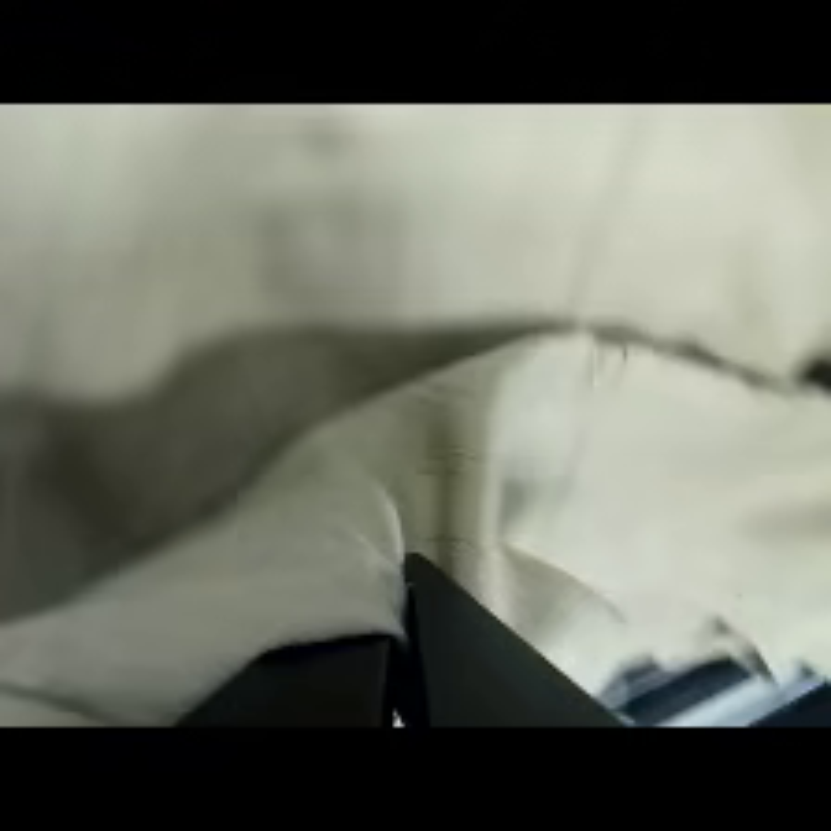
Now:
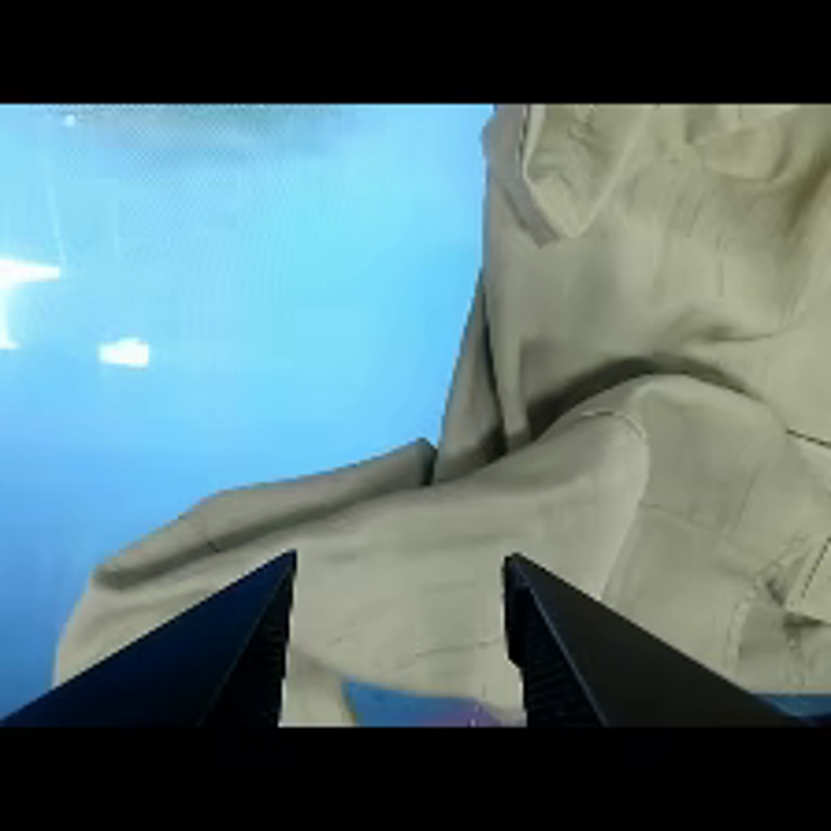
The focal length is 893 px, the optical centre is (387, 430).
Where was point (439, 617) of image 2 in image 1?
out of view
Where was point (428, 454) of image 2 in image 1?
out of view
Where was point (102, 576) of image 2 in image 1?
out of view
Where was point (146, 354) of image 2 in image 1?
out of view
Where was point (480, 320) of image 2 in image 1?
out of view
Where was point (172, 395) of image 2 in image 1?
out of view
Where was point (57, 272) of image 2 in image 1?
out of view
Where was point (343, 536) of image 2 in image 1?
out of view
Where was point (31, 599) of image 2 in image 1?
out of view
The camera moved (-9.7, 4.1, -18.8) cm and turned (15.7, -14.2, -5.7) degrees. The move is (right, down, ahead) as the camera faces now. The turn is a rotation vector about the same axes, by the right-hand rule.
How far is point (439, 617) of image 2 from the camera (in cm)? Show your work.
Same point in image 1: out of view, so can't triangulate
Depth ~ 34.2 cm
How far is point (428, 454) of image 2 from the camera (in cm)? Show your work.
Same point in image 1: out of view, so can't triangulate
Depth ~ 35.5 cm
